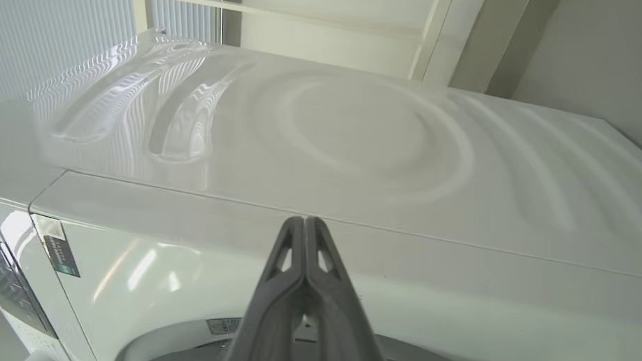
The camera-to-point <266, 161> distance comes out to 336 mm.
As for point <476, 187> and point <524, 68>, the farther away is point <524, 68>.
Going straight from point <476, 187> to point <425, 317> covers 170 mm.
